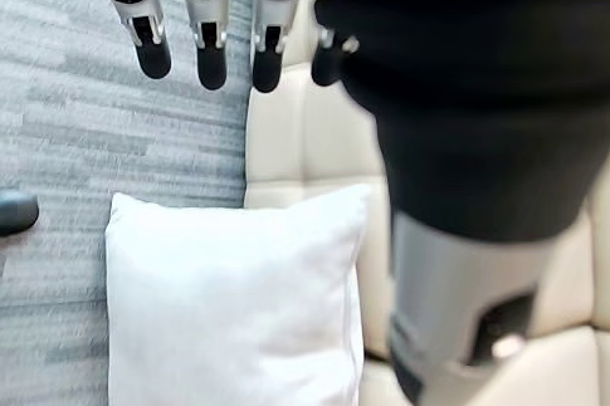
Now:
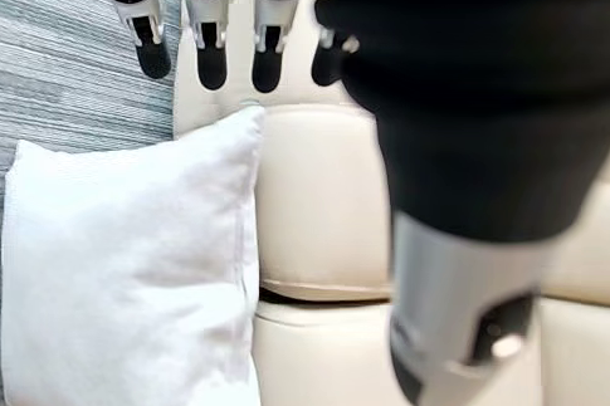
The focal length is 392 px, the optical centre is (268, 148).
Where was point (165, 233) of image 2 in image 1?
[284, 307]
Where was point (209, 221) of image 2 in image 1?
[323, 297]
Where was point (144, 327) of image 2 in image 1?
[267, 393]
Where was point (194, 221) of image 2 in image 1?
[309, 297]
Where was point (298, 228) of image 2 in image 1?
hidden
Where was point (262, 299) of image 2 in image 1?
[365, 361]
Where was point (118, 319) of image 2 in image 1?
[242, 384]
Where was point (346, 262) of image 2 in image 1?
hidden
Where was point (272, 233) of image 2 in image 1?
[371, 300]
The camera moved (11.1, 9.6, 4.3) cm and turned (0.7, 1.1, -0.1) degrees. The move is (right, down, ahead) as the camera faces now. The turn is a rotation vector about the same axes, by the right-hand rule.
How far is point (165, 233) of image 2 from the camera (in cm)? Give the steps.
Match in image 1: (284, 307)
Lens distortion: small
Corrected for the turn = (284, 307) rotated by (-0.7, -1.1, 0.1) degrees = (276, 313)
Shift in x = 276 - 165 = 111 px
Pixels from centre = 276 - 268 = 8 px
Depth = (focal length * move right - pixels from centre * move ahead) / shift = (392 * 11.1 - 8 * 4.3) / 111 = (4351.2 - 34.4) / 111 = 4316.8 / 111 = 38.9 cm
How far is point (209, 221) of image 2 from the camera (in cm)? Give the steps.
Match in image 1: (323, 297)
Lens distortion: small
Corrected for the turn = (323, 297) rotated by (-0.7, -1.1, 0.1) degrees = (315, 302)
Shift in x = 315 - 209 = 106 px
Pixels from centre = 315 - 268 = 47 px
Depth = (focal length * move right - pixels from centre * move ahead) / shift = (392 * 11.1 - 47 * 4.3) / 106 = (4351.2 - 202.1) / 106 = 4149.1 / 106 = 39.1 cm
